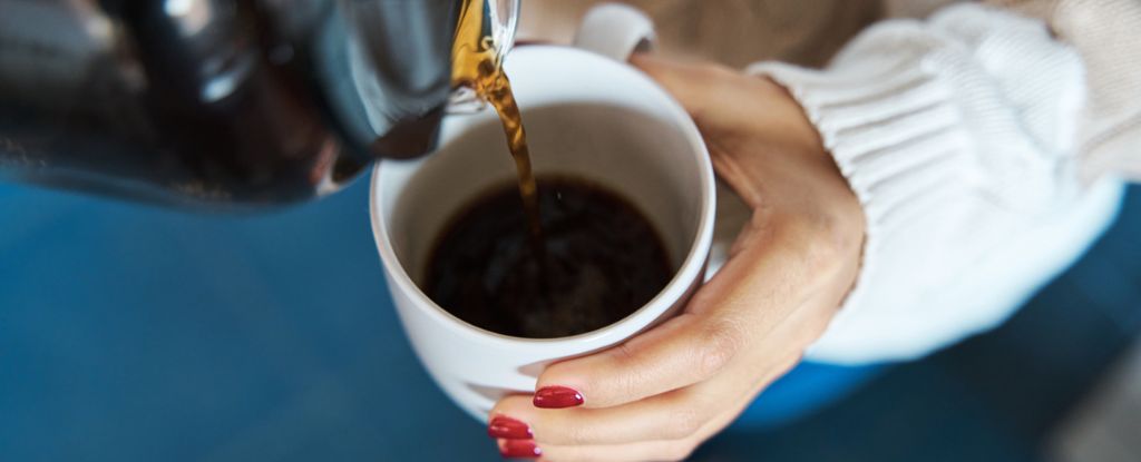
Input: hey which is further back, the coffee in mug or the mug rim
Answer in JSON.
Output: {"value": "coffee in mug"}
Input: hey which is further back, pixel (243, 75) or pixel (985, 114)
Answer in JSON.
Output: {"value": "pixel (985, 114)"}
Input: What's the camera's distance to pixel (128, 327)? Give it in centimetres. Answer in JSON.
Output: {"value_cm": 48.4}
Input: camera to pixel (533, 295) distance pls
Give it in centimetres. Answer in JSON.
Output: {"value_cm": 41.2}
